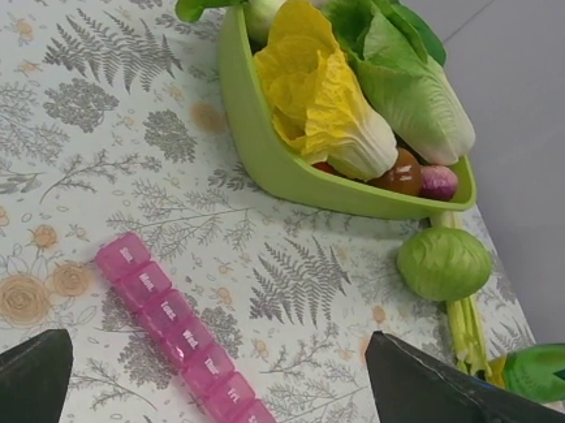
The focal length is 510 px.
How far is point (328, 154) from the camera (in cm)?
51.6
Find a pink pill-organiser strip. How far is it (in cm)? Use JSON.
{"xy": [137, 277], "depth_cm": 40.1}
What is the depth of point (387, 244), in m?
0.642
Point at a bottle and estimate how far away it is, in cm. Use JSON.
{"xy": [544, 374], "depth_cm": 57.9}
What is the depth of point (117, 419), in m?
0.375
